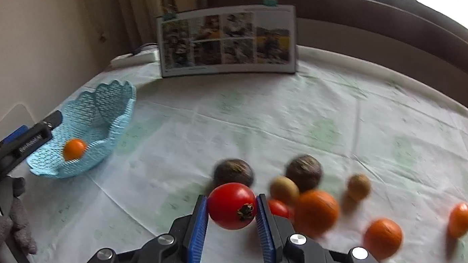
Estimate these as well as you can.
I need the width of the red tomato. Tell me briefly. Just about 27 millimeters.
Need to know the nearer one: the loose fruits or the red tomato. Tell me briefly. The red tomato is closer to the camera.
